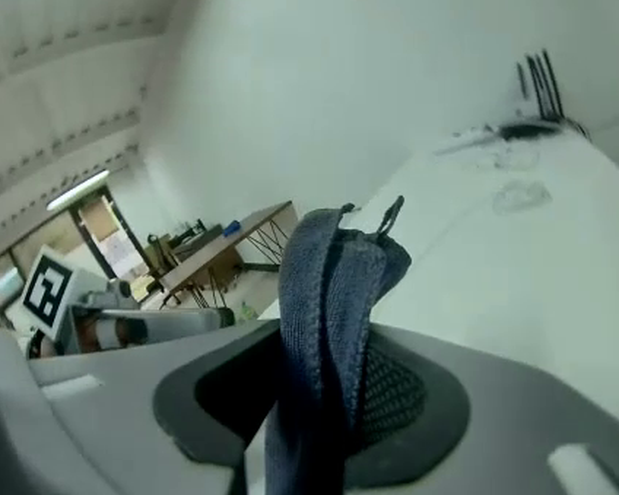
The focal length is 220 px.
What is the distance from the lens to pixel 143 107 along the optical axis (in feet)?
6.99

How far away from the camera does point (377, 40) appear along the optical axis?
1.997 ft

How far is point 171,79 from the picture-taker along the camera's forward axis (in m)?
1.48

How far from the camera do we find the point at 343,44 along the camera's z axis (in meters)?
0.69

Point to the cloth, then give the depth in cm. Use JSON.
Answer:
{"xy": [329, 284], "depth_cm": 9.1}

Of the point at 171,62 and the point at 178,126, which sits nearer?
the point at 171,62

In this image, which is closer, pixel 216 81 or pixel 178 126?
pixel 216 81

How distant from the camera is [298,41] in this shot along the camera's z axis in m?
0.77

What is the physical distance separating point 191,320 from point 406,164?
0.87 metres

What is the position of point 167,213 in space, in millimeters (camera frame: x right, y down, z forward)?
(-2731, -570, 3775)

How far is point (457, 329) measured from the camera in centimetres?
19.5

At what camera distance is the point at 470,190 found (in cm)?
38.3

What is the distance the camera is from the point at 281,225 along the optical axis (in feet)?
5.60

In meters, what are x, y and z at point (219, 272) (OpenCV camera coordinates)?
(-1.075, 0.314, 2.563)

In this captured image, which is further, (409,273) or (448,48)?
(448,48)

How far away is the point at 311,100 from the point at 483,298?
1111 millimetres

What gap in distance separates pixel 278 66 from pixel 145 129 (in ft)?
8.99

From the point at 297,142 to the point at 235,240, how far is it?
697 millimetres
